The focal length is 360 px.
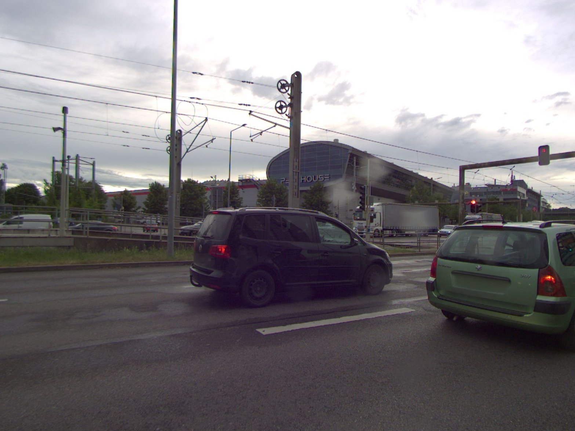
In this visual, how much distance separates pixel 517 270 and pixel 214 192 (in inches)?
1879

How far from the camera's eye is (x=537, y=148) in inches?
820

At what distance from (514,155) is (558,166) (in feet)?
7.99

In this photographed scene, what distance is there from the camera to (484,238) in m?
4.76

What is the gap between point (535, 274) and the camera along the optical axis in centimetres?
421

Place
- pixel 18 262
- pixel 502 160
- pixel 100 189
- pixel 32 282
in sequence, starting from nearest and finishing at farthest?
pixel 32 282 → pixel 18 262 → pixel 502 160 → pixel 100 189

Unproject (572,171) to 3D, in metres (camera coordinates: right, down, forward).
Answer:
(14.97, -2.23, 19.70)

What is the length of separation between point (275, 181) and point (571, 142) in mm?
53839

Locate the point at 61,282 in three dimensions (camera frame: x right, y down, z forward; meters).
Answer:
(-4.68, 1.34, 7.29)

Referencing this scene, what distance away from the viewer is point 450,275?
5.08 metres

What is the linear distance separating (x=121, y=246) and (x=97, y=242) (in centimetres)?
76

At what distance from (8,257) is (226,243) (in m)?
7.25

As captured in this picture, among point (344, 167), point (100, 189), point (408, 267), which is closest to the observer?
point (408, 267)

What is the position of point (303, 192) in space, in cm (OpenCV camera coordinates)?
(290, -402, 6748)

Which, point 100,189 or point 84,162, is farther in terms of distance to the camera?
point 100,189

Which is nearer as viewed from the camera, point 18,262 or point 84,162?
point 18,262

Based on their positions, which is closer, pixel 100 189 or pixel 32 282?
pixel 32 282

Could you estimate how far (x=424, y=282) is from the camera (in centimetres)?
517

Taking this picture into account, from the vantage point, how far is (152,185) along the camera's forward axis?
7676cm

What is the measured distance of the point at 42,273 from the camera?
8361 mm

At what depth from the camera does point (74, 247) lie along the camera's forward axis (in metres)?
11.4

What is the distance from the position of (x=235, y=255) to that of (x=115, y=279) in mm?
3661

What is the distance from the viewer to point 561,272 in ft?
14.2
